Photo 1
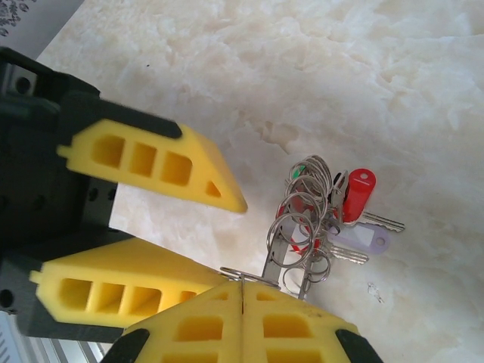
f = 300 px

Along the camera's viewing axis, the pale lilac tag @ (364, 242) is 0.232 metres out.
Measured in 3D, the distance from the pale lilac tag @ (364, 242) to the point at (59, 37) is 0.619 metres.
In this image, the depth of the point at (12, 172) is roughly 0.100 metres.
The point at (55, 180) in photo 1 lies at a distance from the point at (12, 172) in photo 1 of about 0.019 metres.
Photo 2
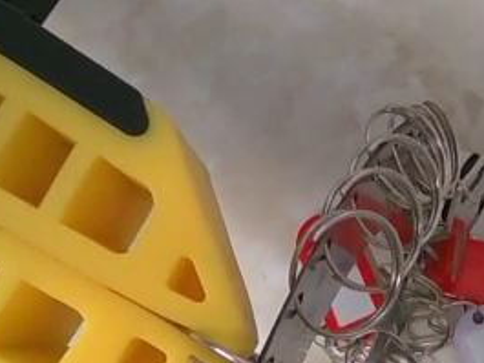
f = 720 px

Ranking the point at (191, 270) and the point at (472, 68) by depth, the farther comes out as the point at (472, 68).
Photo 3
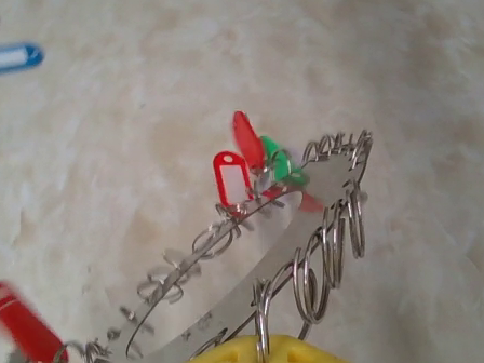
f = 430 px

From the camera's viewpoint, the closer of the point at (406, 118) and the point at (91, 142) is the point at (91, 142).
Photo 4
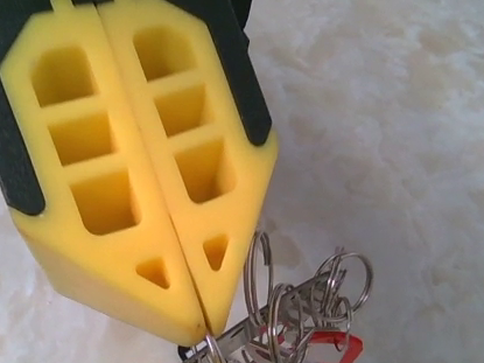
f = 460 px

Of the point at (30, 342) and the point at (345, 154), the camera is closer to the point at (30, 342).
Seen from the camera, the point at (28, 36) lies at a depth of 0.079 metres.
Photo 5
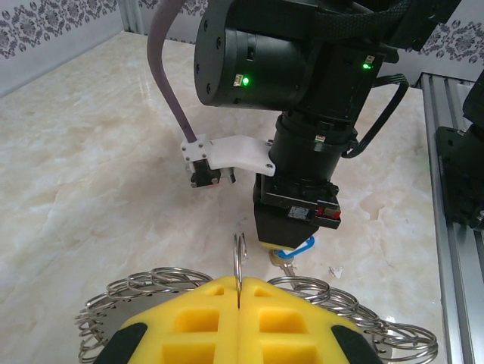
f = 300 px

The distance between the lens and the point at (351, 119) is 0.207 metres.
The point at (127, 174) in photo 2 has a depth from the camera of 0.101 metres.
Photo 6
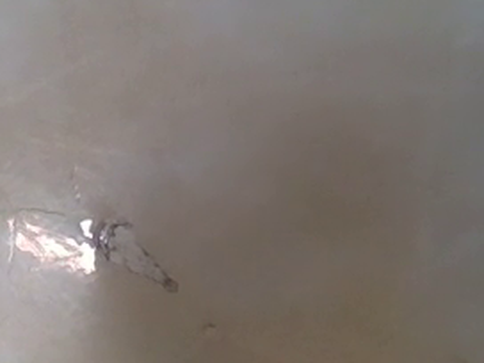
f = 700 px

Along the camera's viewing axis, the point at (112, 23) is 0.081 metres out.
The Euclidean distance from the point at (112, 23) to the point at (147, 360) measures 0.044 metres.
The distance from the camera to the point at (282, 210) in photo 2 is 0.278 metres.
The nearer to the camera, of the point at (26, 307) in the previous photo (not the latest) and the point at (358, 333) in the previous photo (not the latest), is the point at (358, 333) in the previous photo (not the latest).
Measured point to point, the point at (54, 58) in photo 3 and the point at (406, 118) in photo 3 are 0.319 metres apart.
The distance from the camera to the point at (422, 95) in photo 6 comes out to 0.079 metres.
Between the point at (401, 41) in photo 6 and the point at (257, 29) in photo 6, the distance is 0.016 metres.
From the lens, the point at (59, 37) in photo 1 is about 0.543 metres away.
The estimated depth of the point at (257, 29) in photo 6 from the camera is 0.079 metres.
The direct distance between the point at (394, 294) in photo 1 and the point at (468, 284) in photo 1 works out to 0.047 metres.
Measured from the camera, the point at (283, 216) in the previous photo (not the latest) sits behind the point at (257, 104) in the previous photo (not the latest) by 0.068 metres.
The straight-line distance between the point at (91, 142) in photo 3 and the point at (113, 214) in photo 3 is 0.061 metres.
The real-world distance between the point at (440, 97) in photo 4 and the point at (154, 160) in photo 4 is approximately 0.391 metres.
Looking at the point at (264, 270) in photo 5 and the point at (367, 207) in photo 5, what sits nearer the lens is the point at (264, 270) in photo 5.
